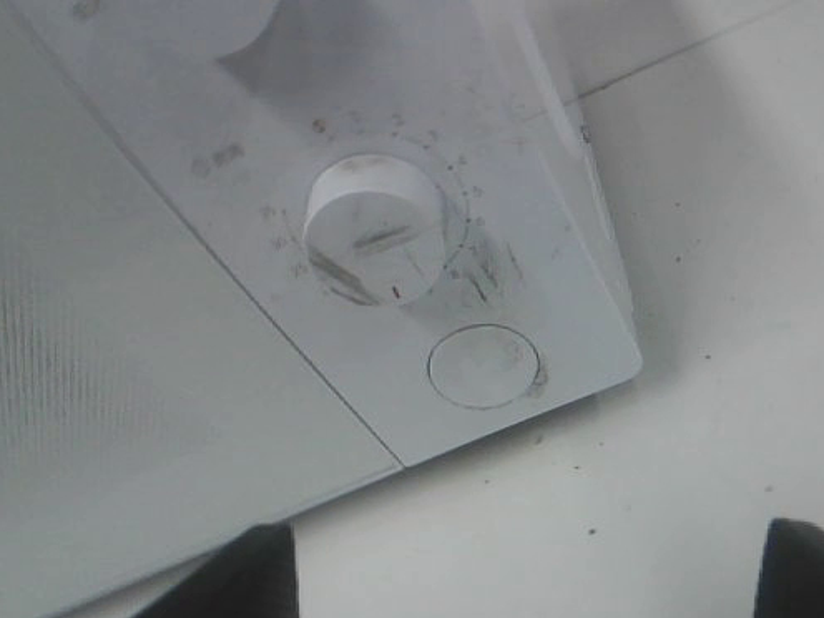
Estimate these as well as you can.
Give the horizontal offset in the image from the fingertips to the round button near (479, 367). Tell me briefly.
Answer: From here, 1.2 cm to the left.
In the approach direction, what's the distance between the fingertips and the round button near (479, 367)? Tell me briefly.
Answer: Close to 14.8 cm.
